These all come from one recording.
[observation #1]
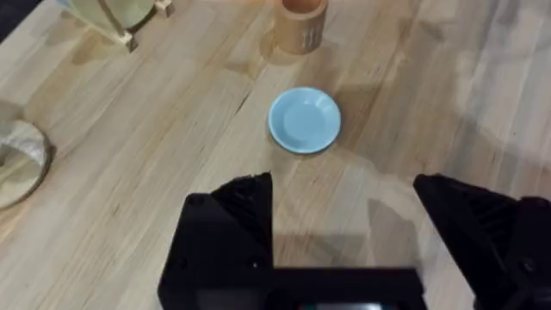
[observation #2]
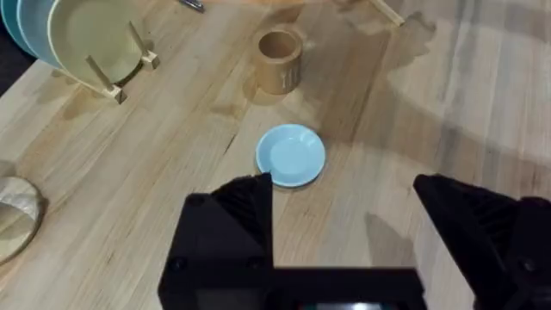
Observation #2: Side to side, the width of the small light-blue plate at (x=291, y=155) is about 79 mm.
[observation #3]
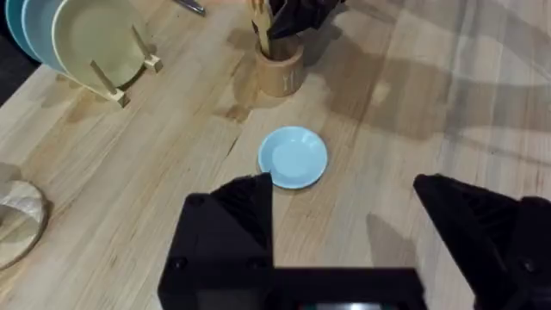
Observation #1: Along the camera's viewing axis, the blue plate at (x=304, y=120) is 349 mm out.
